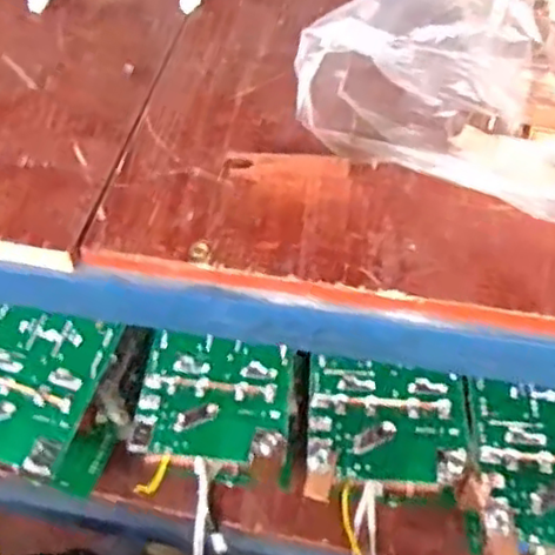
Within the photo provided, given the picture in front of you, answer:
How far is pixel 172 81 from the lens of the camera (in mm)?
494

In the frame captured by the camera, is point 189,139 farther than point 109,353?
No

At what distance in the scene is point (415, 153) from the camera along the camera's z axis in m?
0.423

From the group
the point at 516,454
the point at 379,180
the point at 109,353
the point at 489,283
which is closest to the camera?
the point at 489,283

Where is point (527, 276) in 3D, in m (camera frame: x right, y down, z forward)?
(0.127, -0.002, 0.391)

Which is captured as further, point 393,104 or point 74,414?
point 74,414

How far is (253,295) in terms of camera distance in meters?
0.404

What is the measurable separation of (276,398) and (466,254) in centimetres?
29.8

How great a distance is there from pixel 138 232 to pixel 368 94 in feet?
0.558

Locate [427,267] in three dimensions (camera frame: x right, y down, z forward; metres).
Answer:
(0.077, -0.007, 0.392)

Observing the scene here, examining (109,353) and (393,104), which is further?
(109,353)

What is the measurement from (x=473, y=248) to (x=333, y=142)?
0.103 m

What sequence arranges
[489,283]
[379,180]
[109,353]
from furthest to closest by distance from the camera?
[109,353] → [379,180] → [489,283]

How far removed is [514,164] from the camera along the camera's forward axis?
40.2cm

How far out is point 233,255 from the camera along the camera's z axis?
1.325 ft

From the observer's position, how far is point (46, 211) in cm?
42.5

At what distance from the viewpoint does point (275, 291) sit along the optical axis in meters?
0.399

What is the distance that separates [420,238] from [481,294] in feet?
0.142

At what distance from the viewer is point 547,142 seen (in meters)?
0.392

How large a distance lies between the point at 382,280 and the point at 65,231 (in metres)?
0.176

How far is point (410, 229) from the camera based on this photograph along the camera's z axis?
40.6cm

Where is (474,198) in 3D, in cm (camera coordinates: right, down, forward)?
(10.9, -4.5, 41.8)

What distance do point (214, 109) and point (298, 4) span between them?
0.126m
